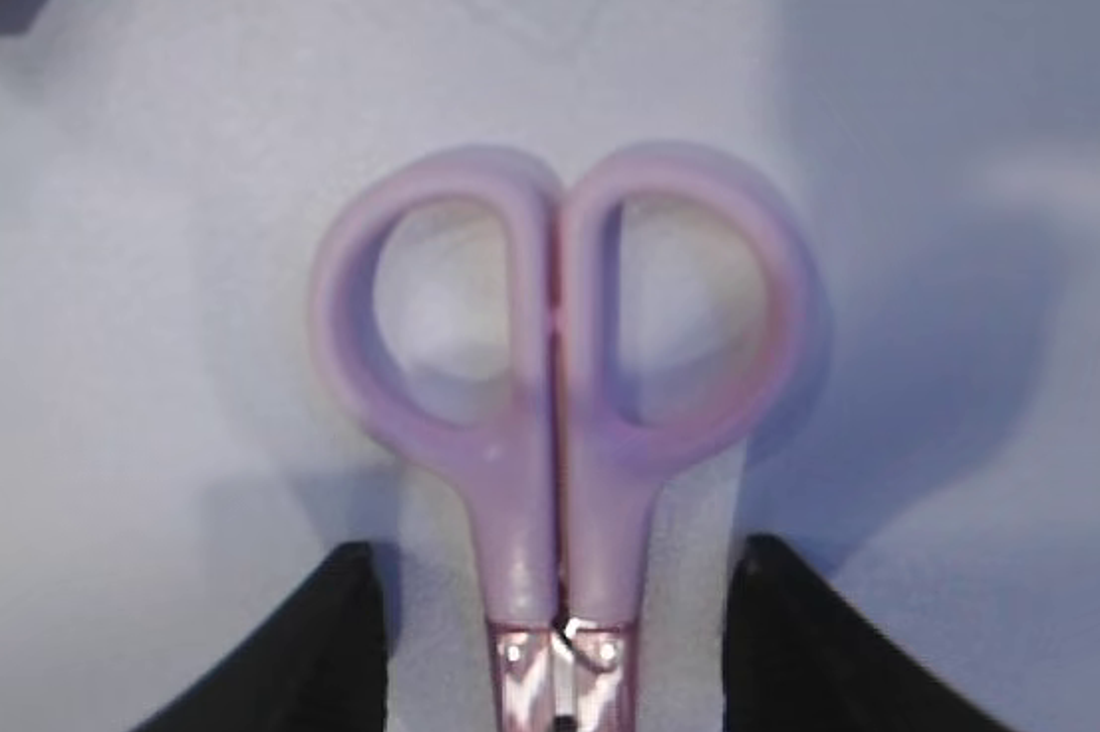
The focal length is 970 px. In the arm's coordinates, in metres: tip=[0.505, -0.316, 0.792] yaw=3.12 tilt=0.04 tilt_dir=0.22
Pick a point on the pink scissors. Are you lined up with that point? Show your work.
Pink scissors: pixel (560, 500)
Going straight down, the gripper lands at: (551, 568)
Offset right in the image ≈ 0.001 m
Offset up in the image ≈ 0.013 m
Image right, in the arm's axes = (cos(yaw), sin(yaw)) = (cos(3.12), sin(3.12)) = (-1.000, 0.022)
Image up, in the arm's axes = (-sin(yaw), cos(yaw)) = (-0.022, -1.000)
Move = offset right × image right + offset up × image up = 0.001 × (-1.000, 0.022) + 0.013 × (-0.022, -1.000) = (-0.001, -0.013) m
Goal = tip + move = (0.505, -0.316) + (-0.001, -0.013) = (0.504, -0.329) m
Distance to move = √((-0.001)² + (-0.013)²) = 0.013 m
Lined up (within 0.02 m)? 0.013 < 0.02, so yes
